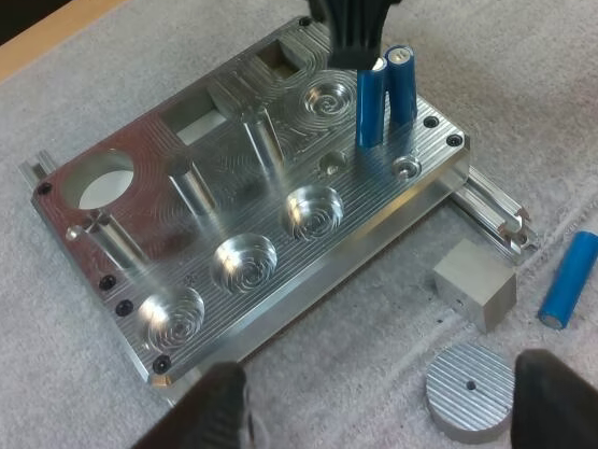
**narrower than 20 mm, the metal block seen at (x=477, y=286)? (Y/N)**
N

**how big is the blue cylinder seen at (x=556, y=311) lengthwise
[millimeters] Leave out the unit.**
68

**Please tell me the depth of the grey ribbed disc as seen from the camera. [millimeters] Leave out the unit.**
367

